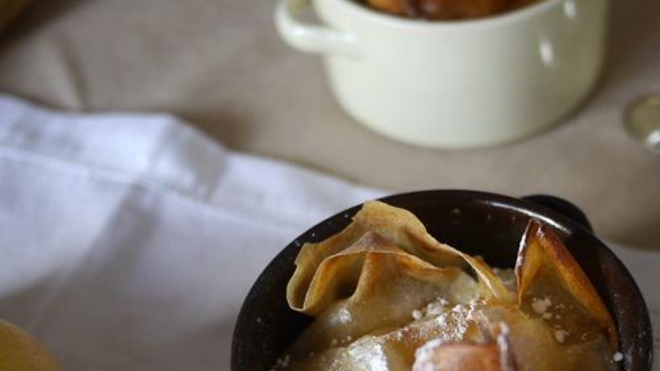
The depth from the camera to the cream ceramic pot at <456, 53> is 0.423m.
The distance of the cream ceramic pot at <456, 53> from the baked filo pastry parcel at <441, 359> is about 0.150m.
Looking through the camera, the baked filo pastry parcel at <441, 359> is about 0.306m away.
